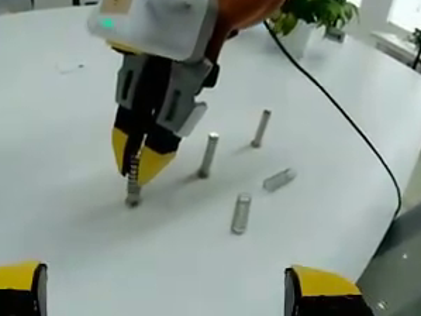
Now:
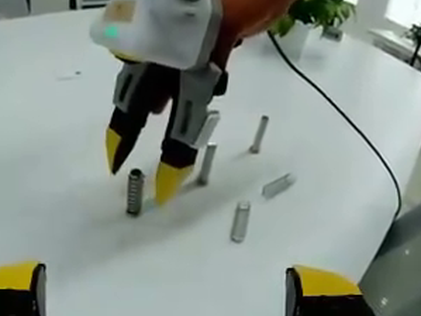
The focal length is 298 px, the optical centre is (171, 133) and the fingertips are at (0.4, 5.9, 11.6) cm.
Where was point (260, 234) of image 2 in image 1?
[260, 228]
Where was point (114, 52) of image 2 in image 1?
[111, 43]
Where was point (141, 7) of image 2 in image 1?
out of view
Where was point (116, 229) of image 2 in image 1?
[115, 220]
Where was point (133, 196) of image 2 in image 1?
[132, 188]
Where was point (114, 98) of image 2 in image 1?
[117, 95]
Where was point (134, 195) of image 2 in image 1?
[133, 186]
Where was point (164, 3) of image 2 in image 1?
out of view
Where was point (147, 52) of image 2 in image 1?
[143, 43]
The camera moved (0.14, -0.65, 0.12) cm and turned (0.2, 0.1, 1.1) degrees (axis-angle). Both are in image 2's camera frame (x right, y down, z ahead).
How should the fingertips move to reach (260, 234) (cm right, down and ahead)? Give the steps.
In image 1: (260, 228)
Lens distortion: too large to triangulate
Estimated depth ≈ 30.1 cm
Right of the camera ≈ 9.7 cm
Down from the camera ≈ 11.0 cm
From the fingertips = (right, down, depth) - fingertips = (9.7, 11.0, 30.1) - (0.4, 5.9, 11.6) = (9.3, 5.1, 18.5) cm
Would closing now pinch that exact spot? no
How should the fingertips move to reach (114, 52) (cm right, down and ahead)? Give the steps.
In image 1: (111, 43)
Lens distortion: small
Without the rotation = (111, 43) rotated by (-0.2, -0.1, -1.1) degrees = (109, 45)
Parallax in y = 45 - 52 = -7 px, too small to triangulate
Estimated depth ≈ 18.3 cm
Right of the camera ≈ -3.6 cm
Down from the camera ≈ -5.1 cm
From the fingertips = (right, down, depth) - fingertips = (-3.6, -5.1, 18.3) - (0.4, 5.9, 11.6) = (-4.0, -11.0, 6.7) cm
Would closing now pinch that exact spot? no
